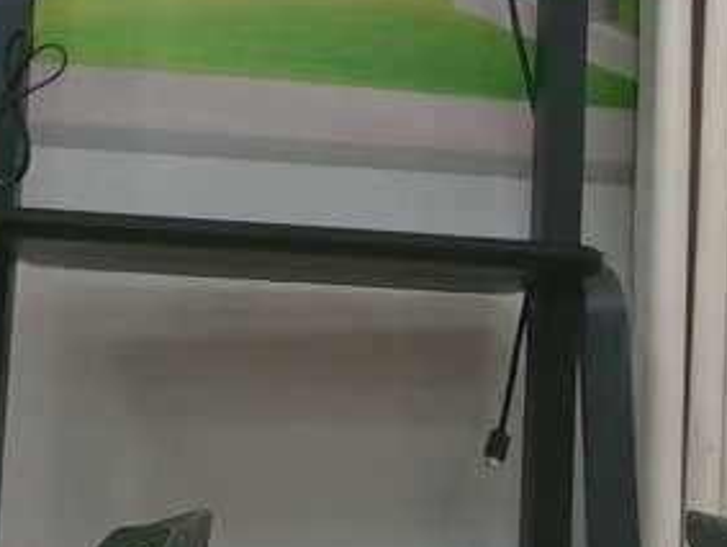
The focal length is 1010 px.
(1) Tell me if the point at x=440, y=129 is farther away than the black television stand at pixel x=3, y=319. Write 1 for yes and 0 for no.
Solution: 1
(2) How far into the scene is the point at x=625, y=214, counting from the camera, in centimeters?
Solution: 108.0 centimeters
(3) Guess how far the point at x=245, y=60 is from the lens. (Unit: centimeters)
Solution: 104.8 centimeters
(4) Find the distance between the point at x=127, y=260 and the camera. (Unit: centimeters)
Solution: 83.6 centimeters
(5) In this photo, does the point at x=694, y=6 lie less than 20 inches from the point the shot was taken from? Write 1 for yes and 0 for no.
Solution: 0
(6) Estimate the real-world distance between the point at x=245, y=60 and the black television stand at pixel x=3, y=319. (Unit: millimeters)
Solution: 361 millimeters
